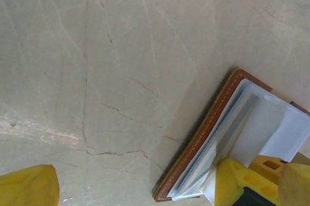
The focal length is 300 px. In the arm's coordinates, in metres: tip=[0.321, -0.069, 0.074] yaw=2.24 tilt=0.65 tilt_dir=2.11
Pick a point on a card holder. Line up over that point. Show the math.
Card holder: at (194, 140)
Spot straight below the gripper: (90, 96)
Error right in the image ≈ 0.059 m
Error up in the image ≈ -0.057 m
Image right, in the arm's axes = (cos(yaw), sin(yaw)) = (cos(2.24), sin(2.24)) = (-0.620, 0.784)
Image up, in the arm's axes = (-sin(yaw), cos(yaw)) = (-0.784, -0.620)
Move = error right × image right + error up × image up = 0.059 × (-0.620, 0.784) + (-0.057) × (-0.784, -0.620) = (0.008, 0.082) m
Goal = tip + move = (0.321, -0.069) + (0.008, 0.082) = (0.329, 0.013) m
Length of the move = √(0.008² + 0.082²) = 0.082 m
Lined up already (within 0.02 m)? 0.082 ≥ 0.02, so no
